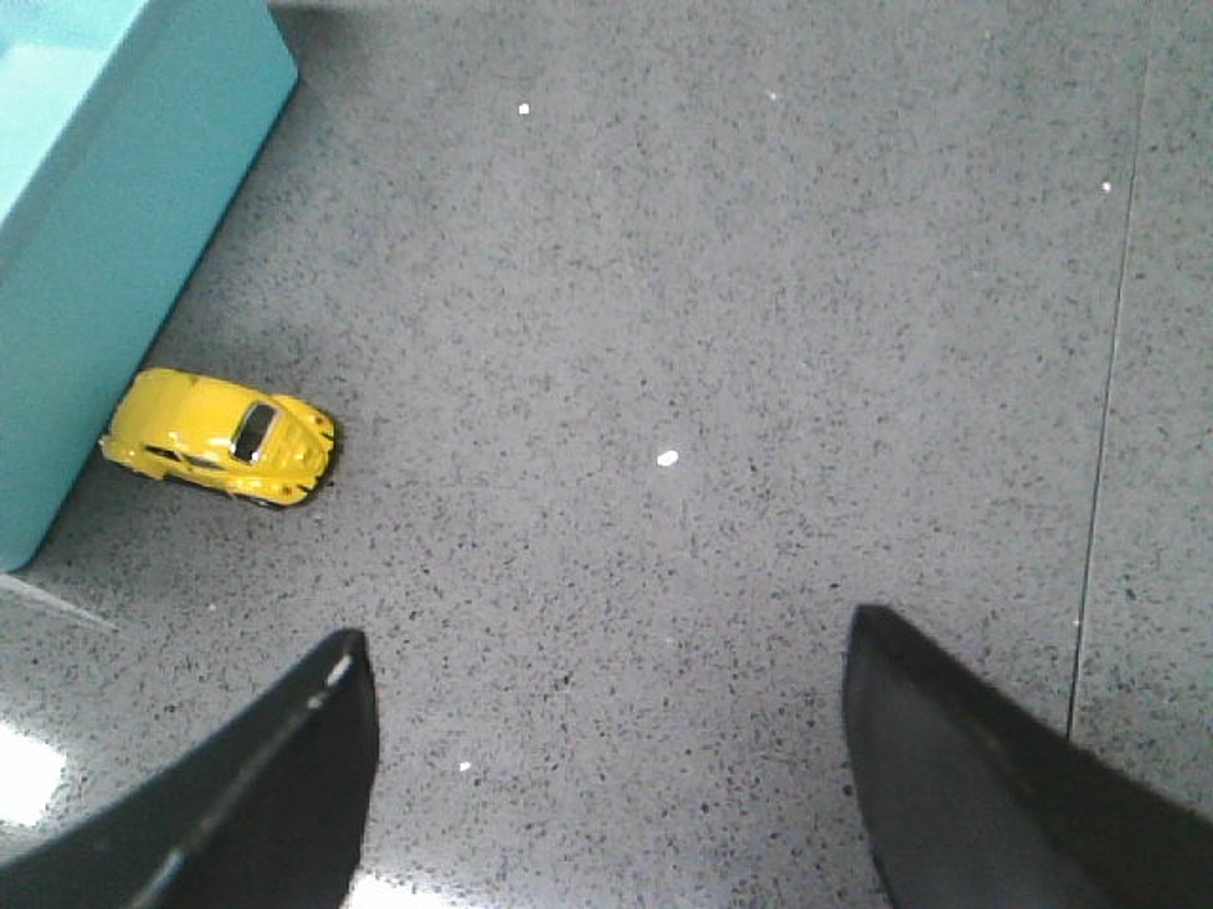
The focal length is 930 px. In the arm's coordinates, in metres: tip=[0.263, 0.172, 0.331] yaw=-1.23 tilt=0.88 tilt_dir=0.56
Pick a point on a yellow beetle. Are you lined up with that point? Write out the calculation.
Yellow beetle: pixel (217, 434)
Going straight down, the gripper lands at: (801, 841)
Gap right in the image ~ -0.212 m
Gap up in the image ~ 0.155 m
Image right, in the arm's axes = (cos(yaw), sin(yaw)) = (cos(-1.23), sin(-1.23)) = (0.334, -0.942)
Image up, in the arm's axes = (-sin(yaw), cos(yaw)) = (0.942, 0.334)
Move = gap right * image right + gap up * image up = -0.212 * (0.334, -0.942) + 0.155 * (0.942, 0.334) = (0.075, 0.251) m
New position = tip + move = (0.263, 0.172) + (0.075, 0.251) = (0.338, 0.423) m
Length of the move = sqrt(0.075**2 + 0.251**2) = 0.262 m
Lined up (within 0.02 m)? 0.262 >= 0.02, so no
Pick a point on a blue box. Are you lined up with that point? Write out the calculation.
Blue box: pixel (141, 105)
Going straight down, the gripper lands at: (801, 841)
Gap right in the image ~ -0.244 m
Gap up in the image ~ 0.300 m
Image right, in the arm's axes = (cos(yaw), sin(yaw)) = (cos(-1.23), sin(-1.23)) = (0.334, -0.942)
Image up, in the arm's axes = (-sin(yaw), cos(yaw)) = (0.942, 0.334)
Move = gap right * image right + gap up * image up = -0.244 * (0.334, -0.942) + 0.300 * (0.942, 0.334) = (0.201, 0.330) m
New position = tip + move = (0.263, 0.172) + (0.201, 0.330) = (0.464, 0.502) m
Length of the move = sqrt(0.201**2 + 0.330**2) = 0.386 m
Lined up (within 0.02 m)? 0.386 >= 0.02, so no
